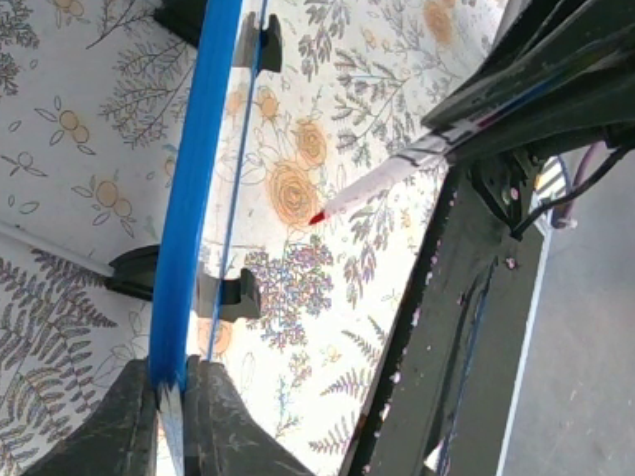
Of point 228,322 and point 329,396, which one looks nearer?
point 228,322

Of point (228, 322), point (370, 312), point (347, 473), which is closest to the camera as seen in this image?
point (228, 322)

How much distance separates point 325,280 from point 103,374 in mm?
164

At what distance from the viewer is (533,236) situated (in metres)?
0.64

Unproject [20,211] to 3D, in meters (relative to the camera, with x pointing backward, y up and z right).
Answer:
(-0.278, 0.011, -0.122)

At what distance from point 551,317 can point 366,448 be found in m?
0.28

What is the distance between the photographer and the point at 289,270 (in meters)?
0.40

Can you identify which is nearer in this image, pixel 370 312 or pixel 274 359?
pixel 274 359

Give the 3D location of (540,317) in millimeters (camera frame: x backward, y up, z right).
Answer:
(-610, -66, 176)

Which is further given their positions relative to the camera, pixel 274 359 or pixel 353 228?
pixel 353 228

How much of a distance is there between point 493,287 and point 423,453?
164 mm

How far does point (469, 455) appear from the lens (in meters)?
0.48

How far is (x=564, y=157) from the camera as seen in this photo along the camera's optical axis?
0.70 meters

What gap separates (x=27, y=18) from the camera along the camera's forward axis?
30.3 cm

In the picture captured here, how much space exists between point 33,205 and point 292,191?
167mm

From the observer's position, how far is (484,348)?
0.53 m

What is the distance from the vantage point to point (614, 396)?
27.06 inches

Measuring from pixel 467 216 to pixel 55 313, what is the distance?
1.170ft

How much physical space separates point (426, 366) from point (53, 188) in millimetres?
277

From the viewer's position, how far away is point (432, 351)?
482mm

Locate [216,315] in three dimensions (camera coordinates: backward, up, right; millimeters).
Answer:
(-327, -36, -47)

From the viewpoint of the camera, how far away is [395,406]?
1.438 ft

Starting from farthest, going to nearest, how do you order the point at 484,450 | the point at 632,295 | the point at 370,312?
the point at 632,295, the point at 484,450, the point at 370,312
